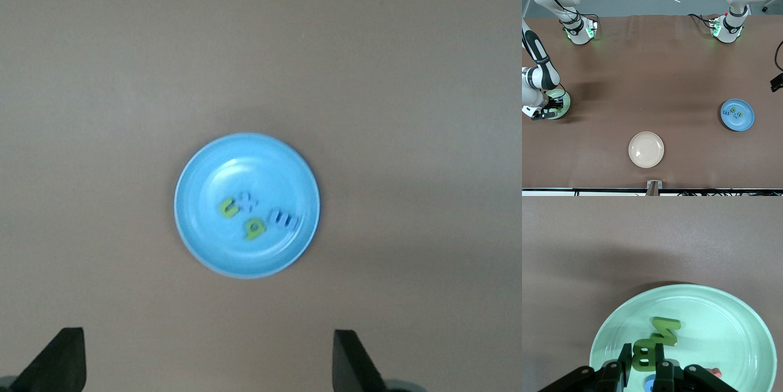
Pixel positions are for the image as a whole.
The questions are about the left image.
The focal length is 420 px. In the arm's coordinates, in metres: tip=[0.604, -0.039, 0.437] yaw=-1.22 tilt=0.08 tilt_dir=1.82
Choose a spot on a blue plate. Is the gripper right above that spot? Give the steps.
Blue plate: at (247, 162)
Spot straight below the gripper: (251, 212)
Gap right in the picture: about -0.004 m
Gap up in the picture: about 0.071 m
Picture right, in the arm's axes = (cos(yaw), sin(yaw)) = (cos(-1.22), sin(-1.22)) = (0.344, -0.939)
Picture up, in the arm's axes = (-sin(yaw), cos(yaw)) = (0.939, 0.344)
Move = gap right * picture right + gap up * picture up = -0.004 * (0.344, -0.939) + 0.071 * (0.939, 0.344) = (0.065, 0.028) m
Goal = tip + move = (0.604, -0.039) + (0.065, 0.028) = (0.669, -0.011) m
Distance to move = sqrt(0.065^2 + 0.028^2) = 0.071 m
Lined up (within 0.02 m)? 0.071 >= 0.02, so no
